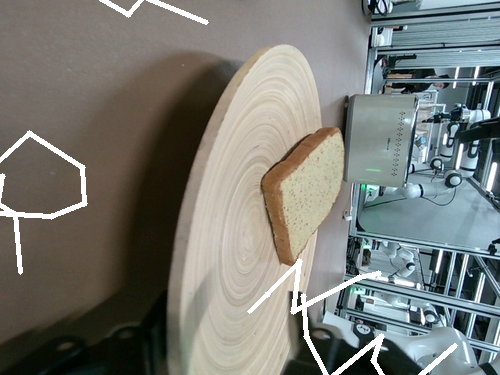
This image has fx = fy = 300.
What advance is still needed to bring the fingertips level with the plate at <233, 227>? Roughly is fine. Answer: 2 inches
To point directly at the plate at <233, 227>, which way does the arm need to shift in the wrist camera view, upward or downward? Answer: up
